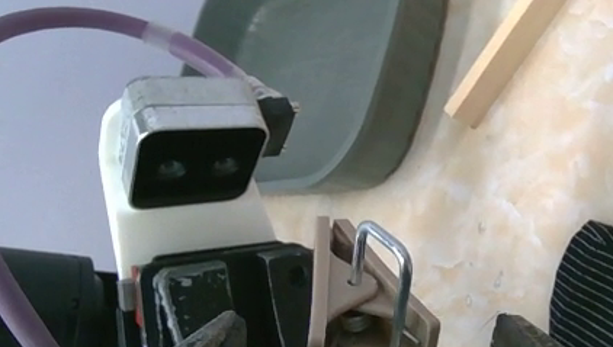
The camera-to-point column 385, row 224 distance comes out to 47 cm.
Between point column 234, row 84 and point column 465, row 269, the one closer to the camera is point column 234, row 84.
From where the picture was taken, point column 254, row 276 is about 22 cm away.
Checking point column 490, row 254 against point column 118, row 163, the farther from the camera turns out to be point column 490, row 254.
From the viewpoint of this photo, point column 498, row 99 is 41 cm away.
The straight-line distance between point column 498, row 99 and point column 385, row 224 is 12 cm.
